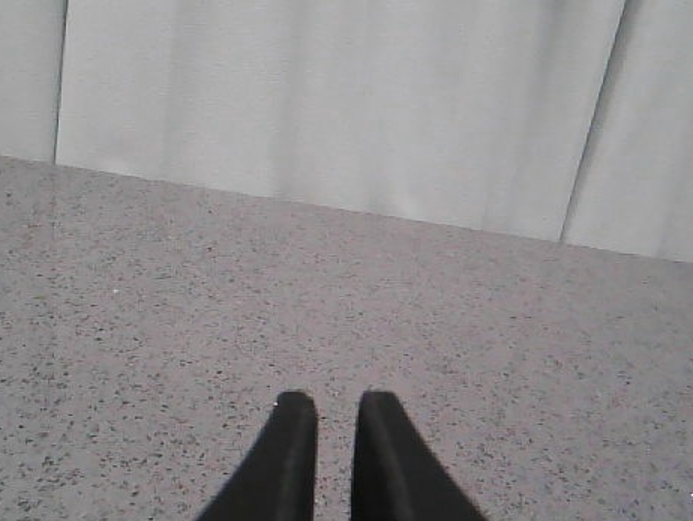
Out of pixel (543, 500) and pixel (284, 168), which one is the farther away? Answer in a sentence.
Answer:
Pixel (284, 168), it's more distant.
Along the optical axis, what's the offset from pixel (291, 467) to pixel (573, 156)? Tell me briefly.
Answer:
Estimated 54.4 centimetres.
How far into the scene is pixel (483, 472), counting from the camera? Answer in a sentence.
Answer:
Pixel (483, 472) sits about 35.5 centimetres away.
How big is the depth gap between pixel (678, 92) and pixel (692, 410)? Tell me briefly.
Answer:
16.8 centimetres behind.
